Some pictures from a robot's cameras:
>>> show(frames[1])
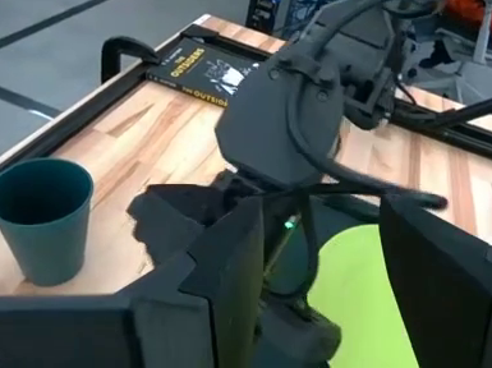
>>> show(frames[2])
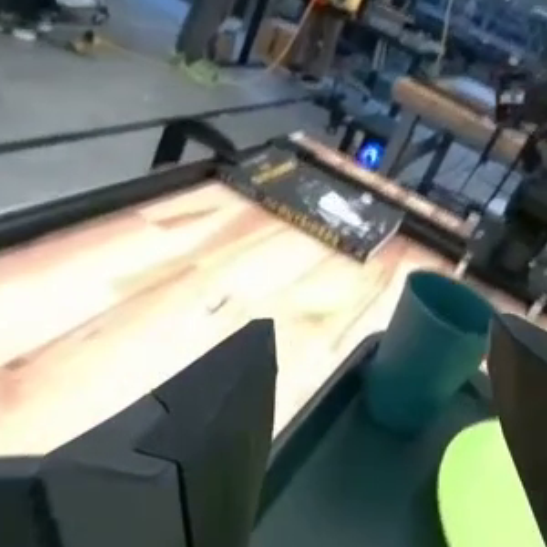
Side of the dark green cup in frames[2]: right.
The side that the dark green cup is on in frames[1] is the left.
